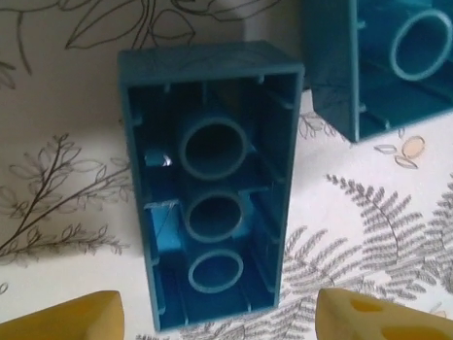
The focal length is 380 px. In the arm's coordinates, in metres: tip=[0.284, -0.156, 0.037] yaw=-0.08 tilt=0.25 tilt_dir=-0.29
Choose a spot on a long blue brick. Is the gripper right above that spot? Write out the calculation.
Long blue brick: at (210, 191)
Spot straight below the gripper: (220, 306)
Gap right in the image ≈ -0.002 m
Gap up in the image ≈ 0.035 m
Image right, in the arm's axes = (cos(yaw), sin(yaw)) = (cos(-0.08), sin(-0.08)) = (0.997, -0.080)
Image up, in the arm's axes = (-sin(yaw), cos(yaw)) = (0.080, 0.997)
Move = gap right × image right + gap up × image up = -0.002 × (0.997, -0.080) + 0.035 × (0.080, 0.997) = (0.001, 0.035) m
Target = tip + move = (0.284, -0.156) + (0.001, 0.035) = (0.285, -0.121) m
Length of the move = √(0.001² + 0.035²) = 0.035 m
Lined up (within 0.02 m)? 0.035 ≥ 0.02, so no
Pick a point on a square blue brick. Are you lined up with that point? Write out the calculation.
Square blue brick: at (408, 36)
Spot straight below the gripper: (220, 306)
Gap right in the image ≈ 0.040 m
Gap up in the image ≈ 0.061 m
Image right, in the arm's axes = (cos(yaw), sin(yaw)) = (cos(-0.08), sin(-0.08)) = (0.997, -0.080)
Image up, in the arm's axes = (-sin(yaw), cos(yaw)) = (0.080, 0.997)
Move = gap right × image right + gap up × image up = 0.040 × (0.997, -0.080) + 0.061 × (0.080, 0.997) = (0.045, 0.058) m
Target = tip + move = (0.284, -0.156) + (0.045, 0.058) = (0.329, -0.098) m
Length of the move = √(0.045² + 0.058²) = 0.073 m
Lined up (within 0.02 m)? 0.073 ≥ 0.02, so no
